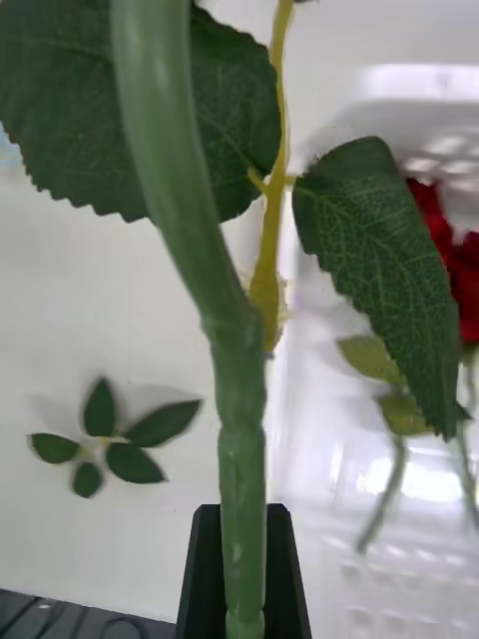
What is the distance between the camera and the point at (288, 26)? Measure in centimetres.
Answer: approx. 27.1 cm
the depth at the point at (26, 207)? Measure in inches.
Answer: approx. 12.7 in
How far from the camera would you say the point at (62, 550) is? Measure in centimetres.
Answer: approx. 39.0 cm
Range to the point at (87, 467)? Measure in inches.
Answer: approx. 14.2 in
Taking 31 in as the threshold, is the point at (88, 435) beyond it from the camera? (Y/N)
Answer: N
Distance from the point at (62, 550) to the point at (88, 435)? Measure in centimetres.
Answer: approx. 13.6 cm
